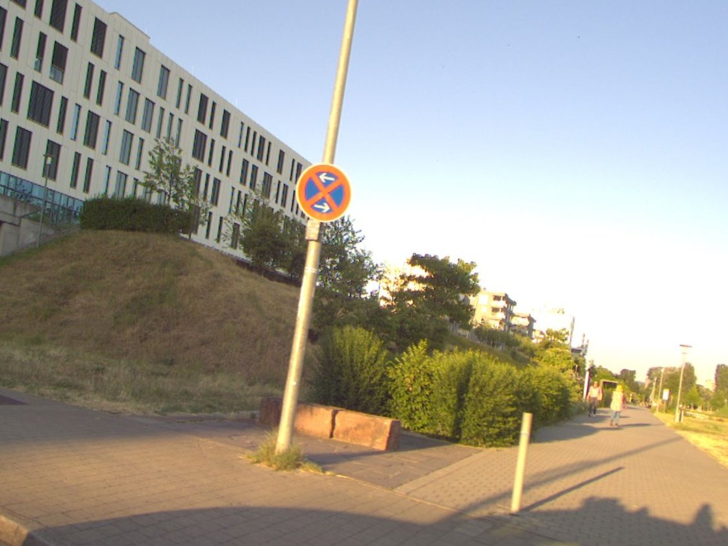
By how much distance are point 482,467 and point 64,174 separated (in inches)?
1873

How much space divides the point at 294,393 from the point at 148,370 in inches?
141

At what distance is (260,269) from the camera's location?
3272 cm

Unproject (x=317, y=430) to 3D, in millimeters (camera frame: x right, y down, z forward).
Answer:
(-671, 2192, 9093)

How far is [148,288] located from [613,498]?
19.6 meters

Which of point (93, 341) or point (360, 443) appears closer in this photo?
point (360, 443)

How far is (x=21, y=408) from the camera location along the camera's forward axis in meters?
7.48

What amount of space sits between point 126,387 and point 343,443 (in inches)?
152

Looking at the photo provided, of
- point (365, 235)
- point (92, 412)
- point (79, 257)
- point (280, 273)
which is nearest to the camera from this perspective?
point (92, 412)

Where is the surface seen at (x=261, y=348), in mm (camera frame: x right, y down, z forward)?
(-3144, 2199, 19220)

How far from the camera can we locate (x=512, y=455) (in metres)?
10.2

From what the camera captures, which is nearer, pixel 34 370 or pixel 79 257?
pixel 34 370

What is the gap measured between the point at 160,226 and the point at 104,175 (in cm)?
2530

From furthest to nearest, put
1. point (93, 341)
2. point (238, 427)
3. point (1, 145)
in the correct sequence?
point (1, 145)
point (93, 341)
point (238, 427)

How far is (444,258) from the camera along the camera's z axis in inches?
2373

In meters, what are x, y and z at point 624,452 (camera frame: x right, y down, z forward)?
(5.52, 3.70, 14.11)

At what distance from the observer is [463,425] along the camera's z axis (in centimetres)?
1068

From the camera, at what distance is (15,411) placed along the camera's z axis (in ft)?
23.5

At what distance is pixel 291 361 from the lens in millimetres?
18541

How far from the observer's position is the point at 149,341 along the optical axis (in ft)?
63.9

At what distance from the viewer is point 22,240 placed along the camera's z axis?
31725mm

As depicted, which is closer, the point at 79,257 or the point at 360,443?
the point at 360,443

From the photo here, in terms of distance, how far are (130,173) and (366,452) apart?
5168 cm
